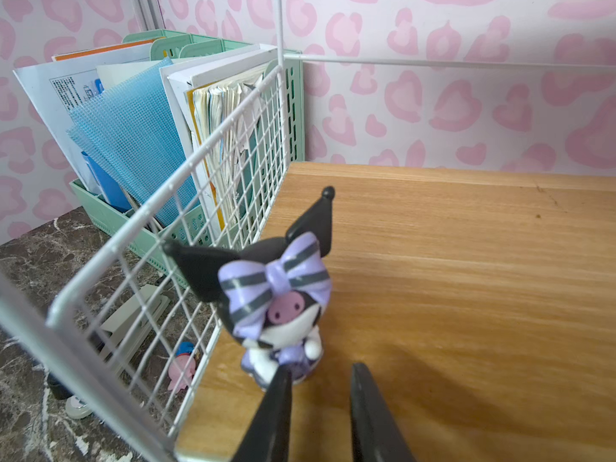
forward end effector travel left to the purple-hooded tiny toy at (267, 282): 5 mm
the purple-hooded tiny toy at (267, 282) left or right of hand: Left
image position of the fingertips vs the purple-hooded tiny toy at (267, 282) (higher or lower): Lower
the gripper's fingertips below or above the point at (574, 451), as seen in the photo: Above
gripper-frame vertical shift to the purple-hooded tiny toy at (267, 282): 33 mm up
